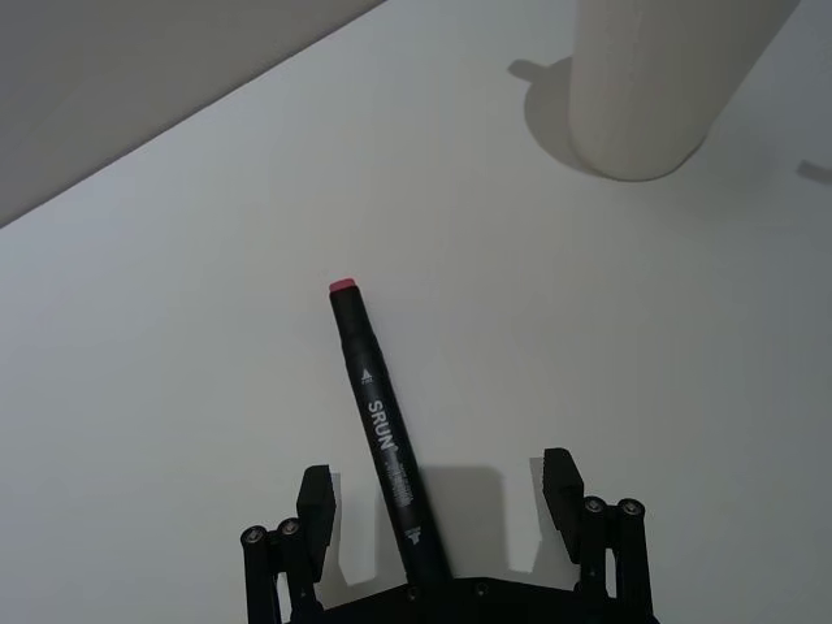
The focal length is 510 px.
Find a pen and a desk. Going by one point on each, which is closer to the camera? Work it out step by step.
Pen: at (377, 416), depth ~ 18.8 cm
Desk: at (196, 389), depth ~ 21.1 cm
Compare the depths: 18.8 < 21.1
Closer to the camera: pen
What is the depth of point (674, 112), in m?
0.204
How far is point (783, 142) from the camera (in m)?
0.257
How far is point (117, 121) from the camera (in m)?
0.260
